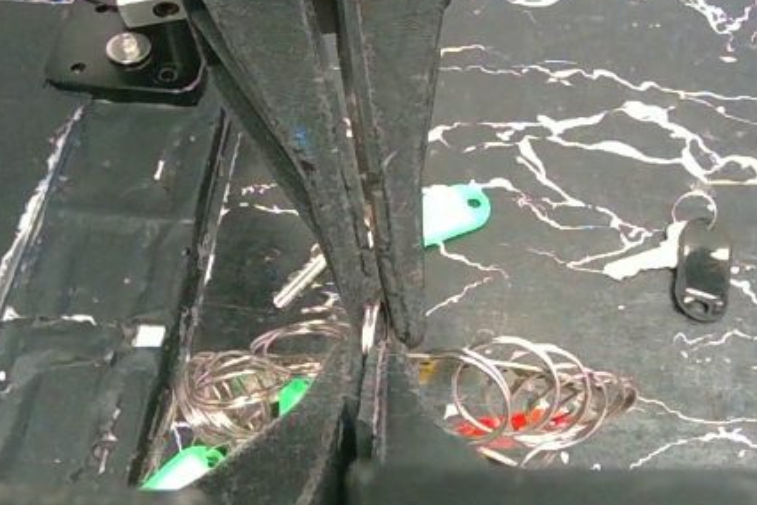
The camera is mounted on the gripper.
(1) Seen from the reverse side of a transparent slide of this photo, which side of the small silver key near (302, 278) is the green tag near (454, 205) on: right or left?
a. right
b. left
Solution: b
(2) Which way does the small silver key near (302, 278) slide in the picture if it's pulled toward the green tag near (454, 205), left or right?
a. left
b. right
Solution: b
